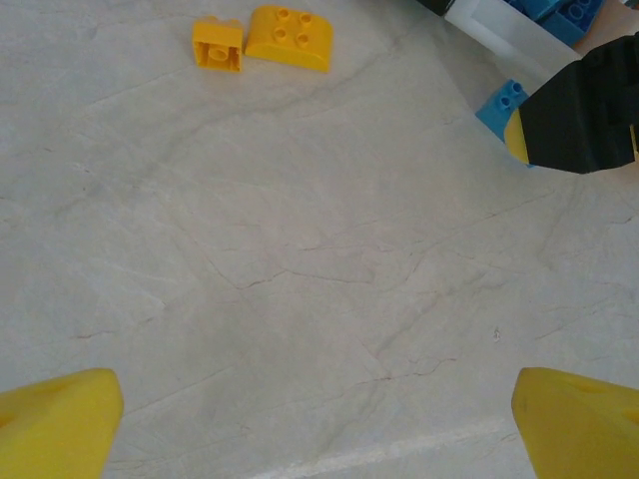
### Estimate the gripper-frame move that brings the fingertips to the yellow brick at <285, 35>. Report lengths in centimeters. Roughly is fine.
2 cm left / 8 cm up / 24 cm forward

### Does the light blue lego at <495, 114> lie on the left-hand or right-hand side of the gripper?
right

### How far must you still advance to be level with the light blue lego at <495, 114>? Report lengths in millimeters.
244 mm

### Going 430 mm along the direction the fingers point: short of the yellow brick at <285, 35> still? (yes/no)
no

